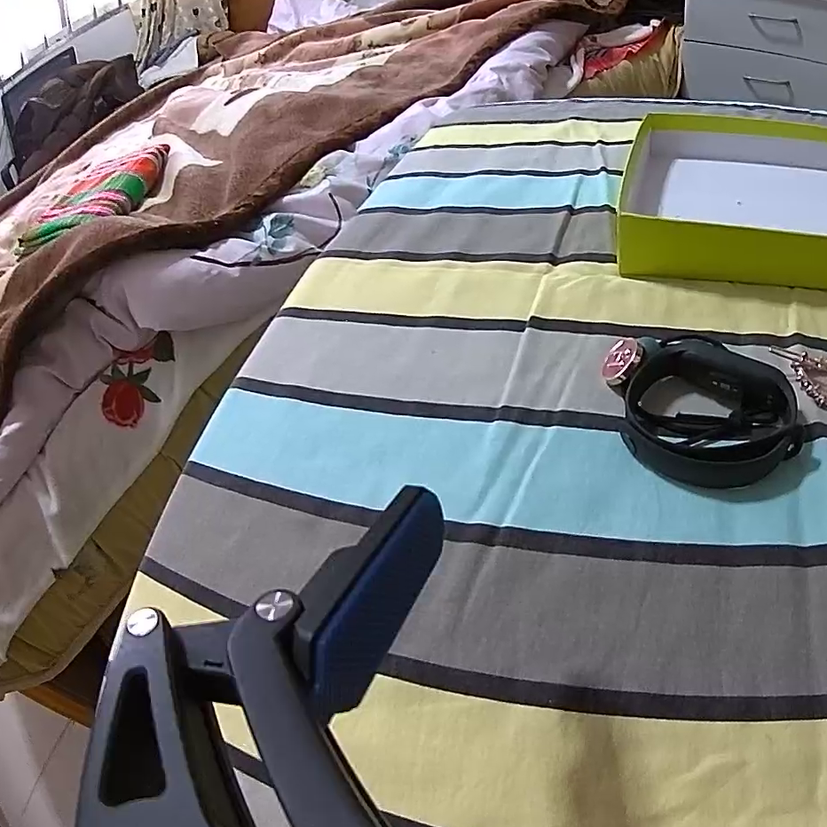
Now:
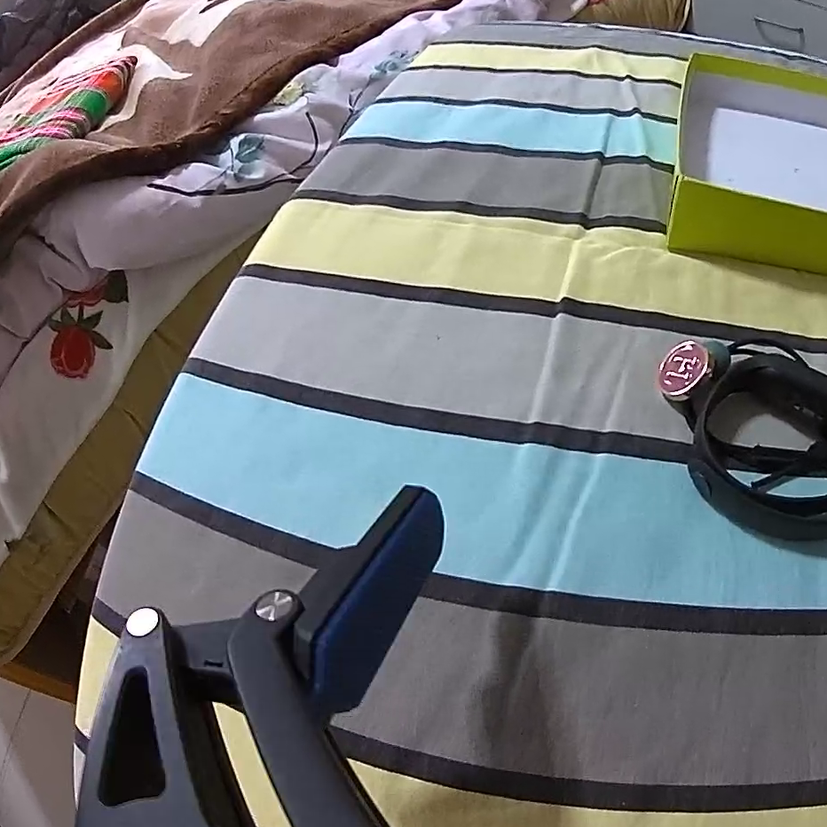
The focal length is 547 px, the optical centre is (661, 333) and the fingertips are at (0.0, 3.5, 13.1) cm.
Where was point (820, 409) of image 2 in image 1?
[735, 383]
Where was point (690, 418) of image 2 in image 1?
[624, 397]
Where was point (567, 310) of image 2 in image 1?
[533, 325]
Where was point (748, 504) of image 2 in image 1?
[665, 455]
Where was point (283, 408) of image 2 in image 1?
[309, 408]
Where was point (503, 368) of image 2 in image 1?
[482, 370]
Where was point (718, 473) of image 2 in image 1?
[644, 436]
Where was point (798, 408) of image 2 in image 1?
[716, 384]
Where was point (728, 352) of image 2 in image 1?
[658, 346]
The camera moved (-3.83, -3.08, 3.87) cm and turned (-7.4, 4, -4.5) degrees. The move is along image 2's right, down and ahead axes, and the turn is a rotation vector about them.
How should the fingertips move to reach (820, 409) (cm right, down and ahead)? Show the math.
In image 1: (735, 383)
Lens distortion: small
Without the rotation = (735, 383) rotated by (7.4, -4, 4.5) degrees = (695, 316)
Shift in x = 695 − 820 = -125 px
Pixels from centre = 695 − 661 = 34 px
Depth = (focal length × move right − pixels from centre × move ahead) / shift = (547 × (-3.83) − 34 × 3.87) / (-125) = (-2095.01 − 131.58) / (-125) = -2226.59 / (-125) = 17.8 cm
Right of the camera ≈ 5.4 cm
Down from the camera ≈ 2.6 cm
From the fingertips = (right, down, depth) − fingertips = (5.4, 2.6, 17.8) − (0.0, 3.5, 13.1) = (5.4, -0.9, 4.7) cm
Between the fingers? no
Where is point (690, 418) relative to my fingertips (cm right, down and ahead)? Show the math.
In image 1: (624, 397)
Lens distortion: small
Without the rotation = (624, 397) rotated by (7.4, -4, 4.5) degrees = (584, 322)
Shift in x = 584 − 690 = -106 px
Pixels from centre = 584 − 661 = -77 px
Depth = (focal length × move right − pixels from centre × move ahead) / shift = (547 × (-3.83) − (-77) × 3.87) / (-106) = (-2095.01 − (-297.99)) / (-106) = -1797.02 / (-106) = 17.0 cm
Right of the camera = (x − centre x) × depth / focal length = (690 − 661) × 17.0 / 547 = 0.9 cm
Down from the camera = (y − centre y) × depth / focal length = (418 − 333) × 17.0 / 547 = 2.6 cm
From the fingertips = (right, down, depth) − fingertips = (0.9, 2.6, 17.0) − (0.0, 3.5, 13.1) = (0.9, -0.9, 3.9) cm
Between the fingers? no
